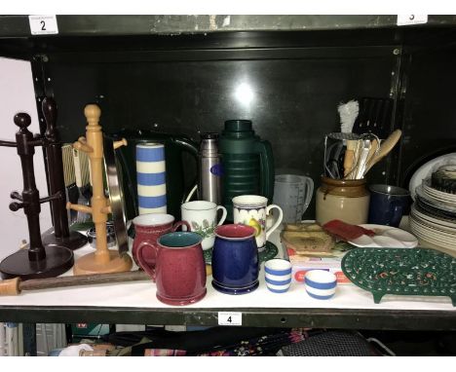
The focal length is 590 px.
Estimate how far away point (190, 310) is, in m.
0.93
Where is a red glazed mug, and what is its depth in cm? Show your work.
Pixel: (177, 268)
Opposite edges: (170, 233), (184, 304)
Size in the image = √((184 − 170)² + (304 − 233)²) = 72 px
Real size ≈ 11.4 cm
Distance from the camera = focal length × real size / size in the image = 590 × 11.4 / 72 = 93.4 cm
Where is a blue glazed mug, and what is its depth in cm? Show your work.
Pixel: (235, 259)
Opposite edges: (235, 224), (235, 293)
Size in the image = 293 − 224 = 69 px
Real size ≈ 11.2 cm
Distance from the camera = focal length × real size / size in the image = 590 × 11.2 / 69 = 95.8 cm
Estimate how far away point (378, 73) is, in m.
1.32
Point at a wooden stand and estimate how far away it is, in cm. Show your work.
Pixel: (97, 202)
Opposite edges: (90, 104), (103, 272)
Size in the image = √((103 − 90)² + (272 − 104)²) = 169 px
Real size ≈ 29.1 cm
Distance from the camera = focal length × real size / size in the image = 590 × 29.1 / 169 = 101.6 cm
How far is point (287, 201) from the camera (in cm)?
126.1
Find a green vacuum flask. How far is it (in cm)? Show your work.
Pixel: (245, 164)
Opposite edges: (232, 220), (241, 120)
Size in the image = √((241 − 232)² + (220 − 120)²) = 100 px
Real size ≈ 20.3 cm
Distance from the camera = focal length × real size / size in the image = 590 × 20.3 / 100 = 119.8 cm
